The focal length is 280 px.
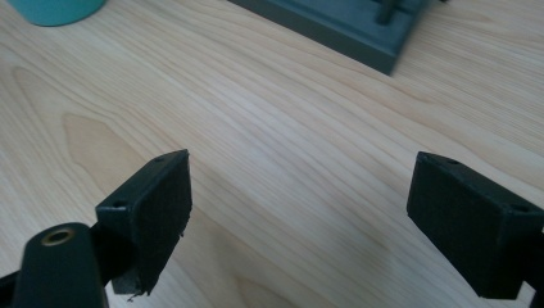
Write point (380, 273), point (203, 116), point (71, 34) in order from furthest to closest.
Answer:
point (71, 34)
point (203, 116)
point (380, 273)

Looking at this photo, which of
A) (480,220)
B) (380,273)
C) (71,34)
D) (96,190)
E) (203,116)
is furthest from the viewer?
(71,34)

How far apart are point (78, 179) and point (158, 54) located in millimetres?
88

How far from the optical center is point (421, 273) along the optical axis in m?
0.106

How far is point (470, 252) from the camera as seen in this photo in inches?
2.70

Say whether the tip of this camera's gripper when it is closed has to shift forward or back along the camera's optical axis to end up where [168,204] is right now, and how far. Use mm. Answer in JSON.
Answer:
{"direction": "back", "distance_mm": 36}

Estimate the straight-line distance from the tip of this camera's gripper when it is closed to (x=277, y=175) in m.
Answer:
0.017

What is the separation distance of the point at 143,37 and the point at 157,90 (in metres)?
0.052

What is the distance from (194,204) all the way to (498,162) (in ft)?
0.463

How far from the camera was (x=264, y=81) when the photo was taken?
0.159 meters

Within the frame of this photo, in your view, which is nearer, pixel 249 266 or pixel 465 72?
pixel 249 266

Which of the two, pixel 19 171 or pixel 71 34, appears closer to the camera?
pixel 19 171

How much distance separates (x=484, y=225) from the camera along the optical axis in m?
0.064

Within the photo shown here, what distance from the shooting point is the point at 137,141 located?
0.140 m

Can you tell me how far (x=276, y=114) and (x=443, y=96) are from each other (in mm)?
91

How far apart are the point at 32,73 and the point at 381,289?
0.720 ft

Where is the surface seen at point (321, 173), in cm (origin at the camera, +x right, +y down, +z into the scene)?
(2.3, 0.9, 12.8)

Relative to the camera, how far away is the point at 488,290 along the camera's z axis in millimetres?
64

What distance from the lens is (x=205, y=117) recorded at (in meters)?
0.147

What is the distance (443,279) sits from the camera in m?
0.104

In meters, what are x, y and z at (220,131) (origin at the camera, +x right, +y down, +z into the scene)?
(-0.026, -0.012, 0.142)

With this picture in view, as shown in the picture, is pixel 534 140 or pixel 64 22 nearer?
pixel 534 140

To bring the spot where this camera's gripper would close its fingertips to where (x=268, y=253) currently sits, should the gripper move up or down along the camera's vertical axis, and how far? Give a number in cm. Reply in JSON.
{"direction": "down", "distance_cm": 3.1}

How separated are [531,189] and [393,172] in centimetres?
5.9

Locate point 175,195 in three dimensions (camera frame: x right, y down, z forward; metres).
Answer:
(-0.027, 0.012, 0.080)

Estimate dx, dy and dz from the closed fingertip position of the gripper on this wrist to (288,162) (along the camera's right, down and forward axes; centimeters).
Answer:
(-0.1, -0.5, 2.0)

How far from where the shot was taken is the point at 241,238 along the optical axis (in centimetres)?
11.4
